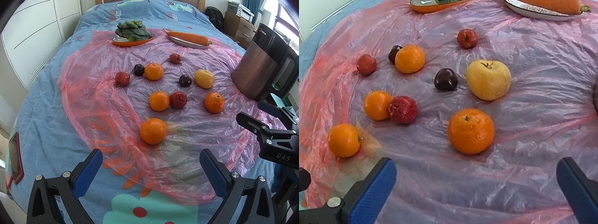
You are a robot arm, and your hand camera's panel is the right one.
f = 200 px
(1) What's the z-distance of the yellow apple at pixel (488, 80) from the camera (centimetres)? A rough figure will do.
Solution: 22 centimetres
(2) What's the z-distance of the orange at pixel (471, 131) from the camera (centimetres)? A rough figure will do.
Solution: 18 centimetres
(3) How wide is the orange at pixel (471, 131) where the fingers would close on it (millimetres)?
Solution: 46 millimetres
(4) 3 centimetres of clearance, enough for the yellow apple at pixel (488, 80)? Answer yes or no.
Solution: No
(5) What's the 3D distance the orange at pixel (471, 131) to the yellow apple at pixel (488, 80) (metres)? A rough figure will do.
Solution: 0.07 metres
